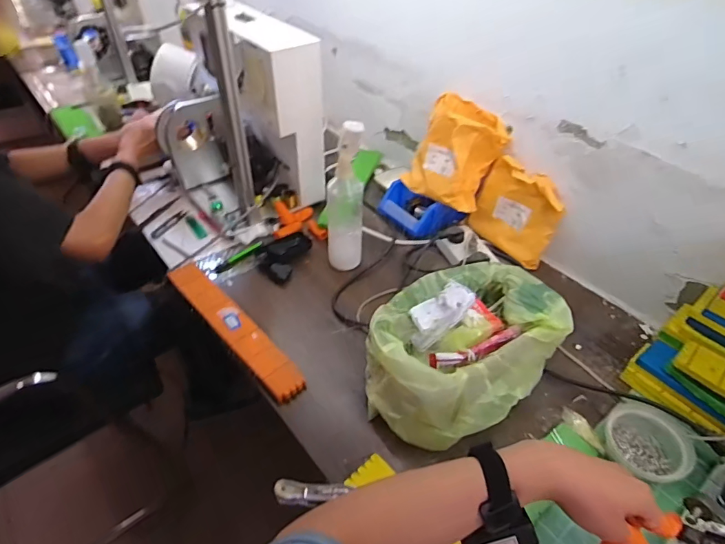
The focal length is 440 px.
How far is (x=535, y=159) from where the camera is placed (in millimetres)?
785

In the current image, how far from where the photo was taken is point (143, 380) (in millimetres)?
890

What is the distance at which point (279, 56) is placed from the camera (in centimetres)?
72.4

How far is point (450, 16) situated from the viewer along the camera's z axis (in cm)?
105.6

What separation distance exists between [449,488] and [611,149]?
1.830 feet

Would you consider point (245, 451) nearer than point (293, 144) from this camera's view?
No

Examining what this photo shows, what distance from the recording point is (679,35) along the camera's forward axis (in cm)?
65.3

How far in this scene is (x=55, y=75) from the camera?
1508 mm

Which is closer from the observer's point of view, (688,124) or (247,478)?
(688,124)

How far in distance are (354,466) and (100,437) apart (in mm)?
766

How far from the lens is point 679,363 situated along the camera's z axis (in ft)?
1.920

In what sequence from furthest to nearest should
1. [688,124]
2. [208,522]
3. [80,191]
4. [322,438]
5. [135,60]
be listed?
[135,60]
[208,522]
[80,191]
[688,124]
[322,438]

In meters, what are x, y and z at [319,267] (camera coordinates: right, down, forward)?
(-0.082, -0.009, 0.837)

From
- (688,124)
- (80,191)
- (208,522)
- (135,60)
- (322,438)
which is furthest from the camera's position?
(135,60)

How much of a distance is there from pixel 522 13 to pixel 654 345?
0.715 meters

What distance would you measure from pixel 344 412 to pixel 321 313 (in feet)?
0.620

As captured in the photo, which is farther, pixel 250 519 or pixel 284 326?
pixel 250 519

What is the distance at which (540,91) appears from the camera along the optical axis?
0.966m

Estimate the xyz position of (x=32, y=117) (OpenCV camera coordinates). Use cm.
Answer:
(-157.4, -73.6, 209.9)

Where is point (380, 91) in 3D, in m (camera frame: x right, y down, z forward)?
(0.041, -0.418, 1.020)

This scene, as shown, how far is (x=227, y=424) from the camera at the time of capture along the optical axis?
1.204 meters

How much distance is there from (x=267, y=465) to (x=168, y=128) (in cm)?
89.8

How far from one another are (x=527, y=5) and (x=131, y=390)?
3.667ft
